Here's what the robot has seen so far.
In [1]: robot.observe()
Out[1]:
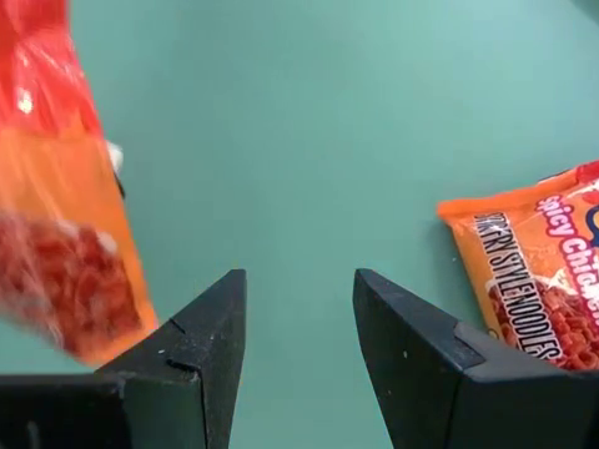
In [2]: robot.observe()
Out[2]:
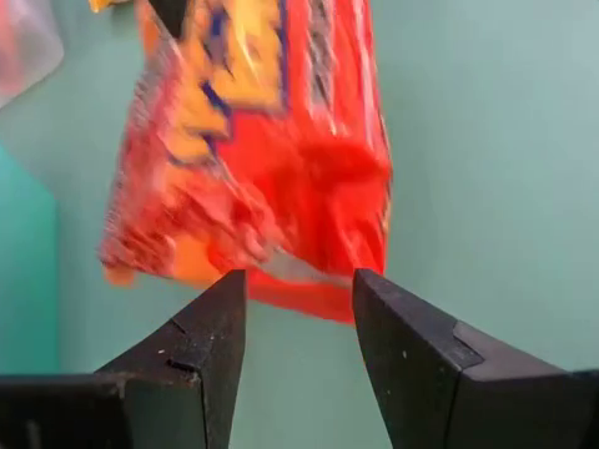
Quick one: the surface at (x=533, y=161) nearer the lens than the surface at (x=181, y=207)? No
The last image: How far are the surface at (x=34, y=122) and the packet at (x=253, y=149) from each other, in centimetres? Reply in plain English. Best guess: 29 cm.
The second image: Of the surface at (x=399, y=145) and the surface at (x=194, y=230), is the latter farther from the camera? No
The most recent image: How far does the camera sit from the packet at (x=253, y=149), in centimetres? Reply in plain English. 13 cm from the camera.
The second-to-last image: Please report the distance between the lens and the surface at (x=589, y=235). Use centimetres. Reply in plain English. 18 cm, roughly.
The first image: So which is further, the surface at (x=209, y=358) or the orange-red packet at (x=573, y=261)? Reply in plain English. The orange-red packet at (x=573, y=261).
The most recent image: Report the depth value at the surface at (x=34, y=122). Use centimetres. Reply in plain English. About 32 cm from the camera.
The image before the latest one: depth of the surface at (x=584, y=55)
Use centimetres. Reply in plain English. I'd say 25 cm.
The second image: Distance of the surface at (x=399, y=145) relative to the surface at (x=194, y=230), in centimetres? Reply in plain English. ~13 cm
